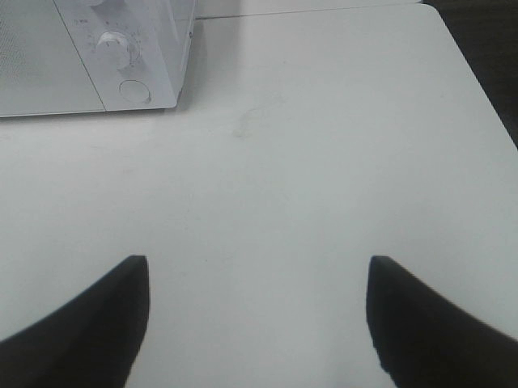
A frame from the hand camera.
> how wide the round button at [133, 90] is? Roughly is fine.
about 4 centimeters
